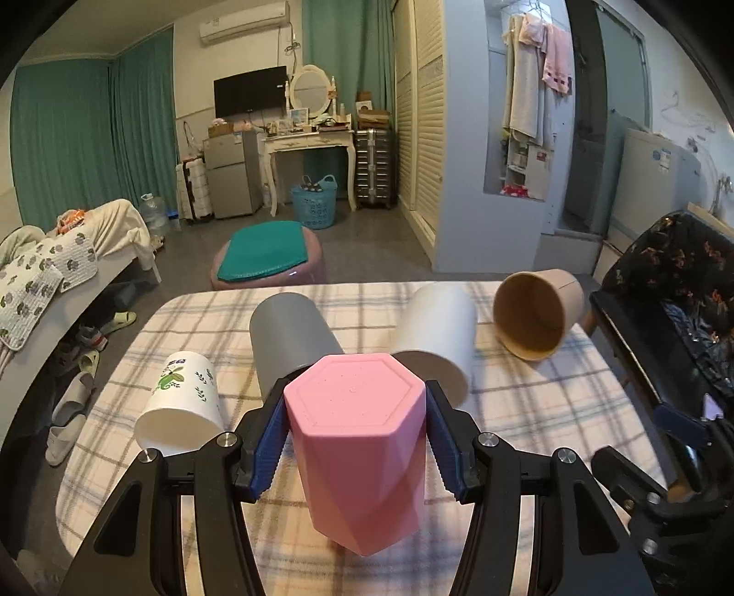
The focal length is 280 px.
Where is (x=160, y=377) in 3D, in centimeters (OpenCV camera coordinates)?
(-14.9, 4.8, 17.3)

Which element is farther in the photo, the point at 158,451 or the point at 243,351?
the point at 243,351

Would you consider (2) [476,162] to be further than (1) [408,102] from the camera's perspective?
No

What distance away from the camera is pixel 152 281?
141.9cm

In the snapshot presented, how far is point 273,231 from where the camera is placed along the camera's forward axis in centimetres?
67.9

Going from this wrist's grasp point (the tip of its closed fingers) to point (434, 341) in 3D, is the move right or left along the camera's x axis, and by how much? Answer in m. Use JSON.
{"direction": "right", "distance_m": 0.052}

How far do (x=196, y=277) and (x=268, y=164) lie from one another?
4.043ft

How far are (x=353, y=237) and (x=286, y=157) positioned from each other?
45.46 inches

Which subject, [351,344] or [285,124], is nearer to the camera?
[351,344]

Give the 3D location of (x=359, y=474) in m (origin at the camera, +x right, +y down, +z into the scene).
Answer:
(0.001, 0.055, 0.086)

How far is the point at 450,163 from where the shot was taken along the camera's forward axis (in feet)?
3.53

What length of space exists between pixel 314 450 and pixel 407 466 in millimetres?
35

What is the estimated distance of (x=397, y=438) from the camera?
83 millimetres

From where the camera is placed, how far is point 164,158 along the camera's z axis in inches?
89.06

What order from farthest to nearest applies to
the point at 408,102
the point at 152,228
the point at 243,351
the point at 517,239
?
1. the point at 152,228
2. the point at 408,102
3. the point at 517,239
4. the point at 243,351

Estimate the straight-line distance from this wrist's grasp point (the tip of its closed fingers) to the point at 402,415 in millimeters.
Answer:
47

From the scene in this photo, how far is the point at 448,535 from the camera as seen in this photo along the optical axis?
0.13 meters

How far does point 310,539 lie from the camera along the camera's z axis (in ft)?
0.45

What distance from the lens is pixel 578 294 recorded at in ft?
0.77

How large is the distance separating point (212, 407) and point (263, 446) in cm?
12.5

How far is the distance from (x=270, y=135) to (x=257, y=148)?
27.4 cm

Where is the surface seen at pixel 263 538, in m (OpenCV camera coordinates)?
(-0.061, 0.148, 0.135)

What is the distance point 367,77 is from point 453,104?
1.64m

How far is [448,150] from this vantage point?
103.7cm

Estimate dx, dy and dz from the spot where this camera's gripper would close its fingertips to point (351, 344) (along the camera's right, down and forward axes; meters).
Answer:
(-0.005, -0.004, 0.154)

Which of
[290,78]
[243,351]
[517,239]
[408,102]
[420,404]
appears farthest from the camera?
[290,78]

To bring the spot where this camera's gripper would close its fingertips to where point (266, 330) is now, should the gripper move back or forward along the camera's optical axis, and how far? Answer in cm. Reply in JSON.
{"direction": "forward", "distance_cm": 8.0}
